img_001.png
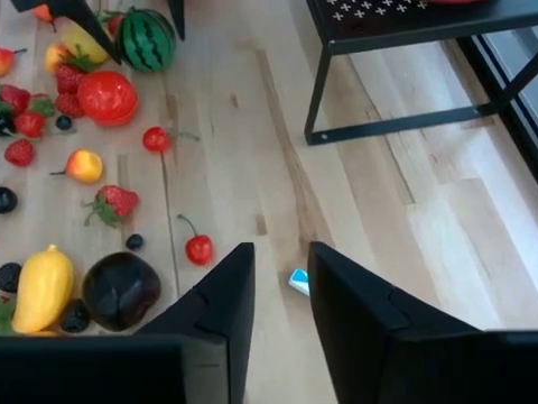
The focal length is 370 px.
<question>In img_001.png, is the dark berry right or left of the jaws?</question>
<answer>Left.</answer>
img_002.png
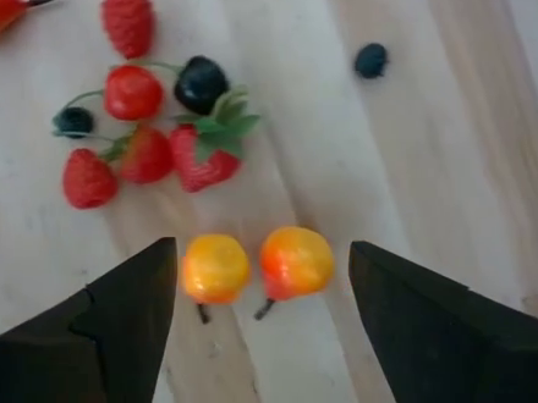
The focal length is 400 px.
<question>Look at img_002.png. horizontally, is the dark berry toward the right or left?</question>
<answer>Right.</answer>
